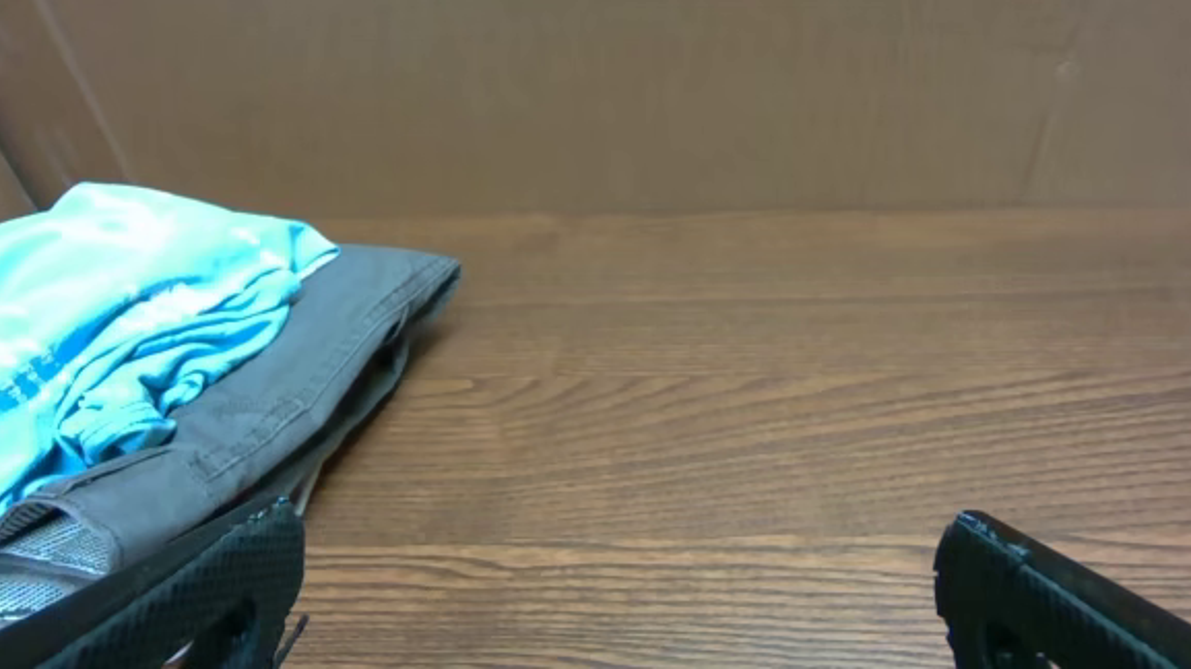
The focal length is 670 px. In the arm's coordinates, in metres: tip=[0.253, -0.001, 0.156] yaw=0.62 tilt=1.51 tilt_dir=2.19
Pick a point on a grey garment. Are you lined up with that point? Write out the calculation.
Grey garment: at (290, 401)
Spot straight below the gripper: below the image
Gap right in the image ≈ -0.148 m
Gap up in the image ≈ 0.166 m
Image right, in the arm's axes = (cos(yaw), sin(yaw)) = (cos(0.62), sin(0.62)) = (0.814, 0.581)
Image up, in the arm's axes = (-sin(yaw), cos(yaw)) = (-0.581, 0.814)
Move = gap right · image right + gap up · image up = -0.148 · (0.814, 0.581) + 0.166 · (-0.581, 0.814) = (-0.217, 0.049) m
Target = tip + move = (0.253, -0.001) + (-0.217, 0.049) = (0.036, 0.048) m
Distance to move = √((-0.217)² + 0.049²) = 0.222 m
Lined up (within 0.02 m)? 0.222 ≥ 0.02, so no
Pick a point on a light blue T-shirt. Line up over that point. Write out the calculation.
Light blue T-shirt: at (131, 288)
Spot straight below the gripper: below the image
Gap right in the image ≈ -0.228 m
Gap up in the image ≈ 0.201 m
Image right, in the arm's axes = (cos(yaw), sin(yaw)) = (cos(0.62), sin(0.62)) = (0.814, 0.581)
Image up, in the arm's axes = (-sin(yaw), cos(yaw)) = (-0.581, 0.814)
Move = gap right · image right + gap up · image up = -0.228 · (0.814, 0.581) + 0.201 · (-0.581, 0.814) = (-0.302, 0.031) m
Target = tip + move = (0.253, -0.001) + (-0.302, 0.031) = (-0.049, 0.030) m
Distance to move = √((-0.302)² + 0.031²) = 0.304 m
Lined up before moving (within 0.02 m)? 0.304 ≥ 0.02, so no
